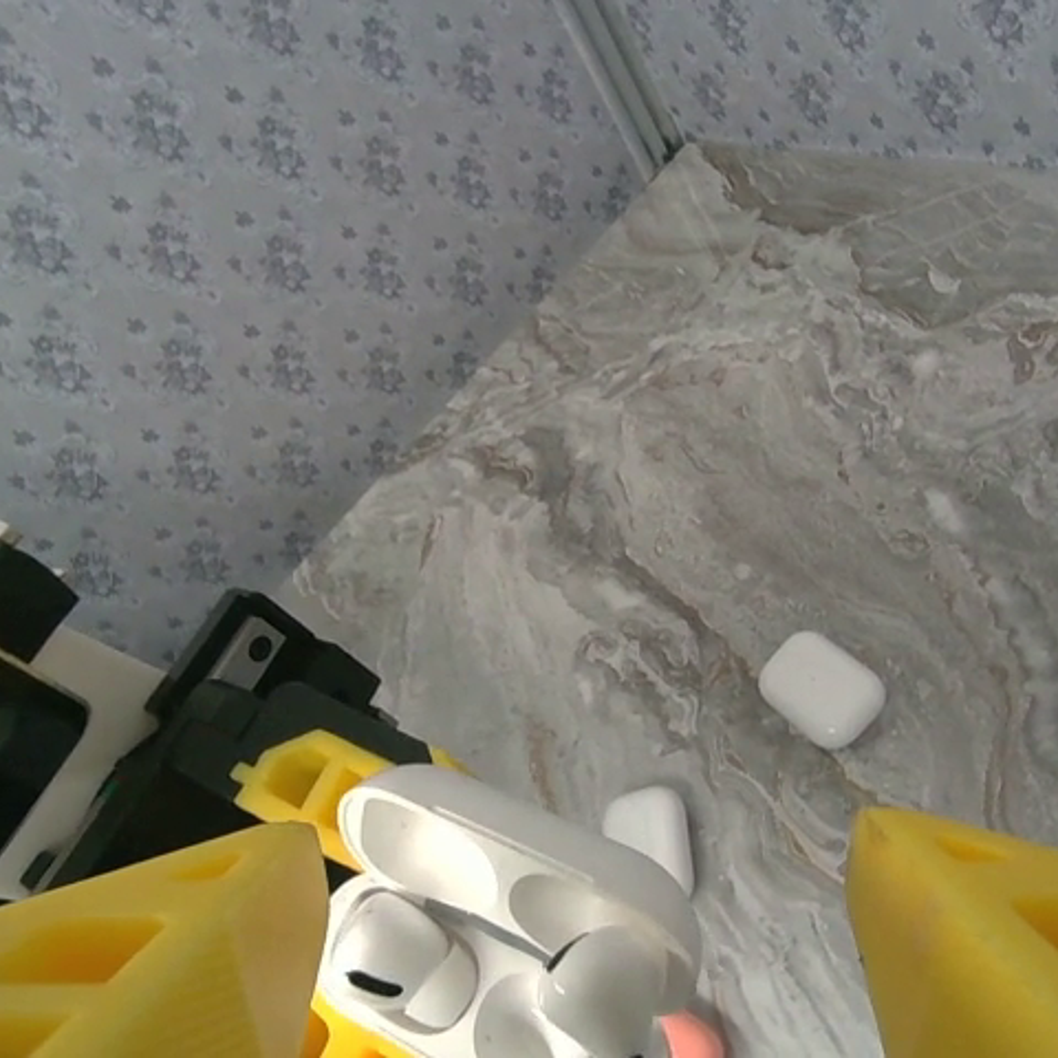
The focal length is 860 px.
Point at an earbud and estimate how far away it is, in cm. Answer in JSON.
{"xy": [400, 964], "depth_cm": 12.7}
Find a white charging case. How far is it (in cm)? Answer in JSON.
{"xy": [516, 880], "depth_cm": 12.3}
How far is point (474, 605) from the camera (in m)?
0.60
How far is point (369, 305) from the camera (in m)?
0.76
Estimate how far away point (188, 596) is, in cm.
75.6
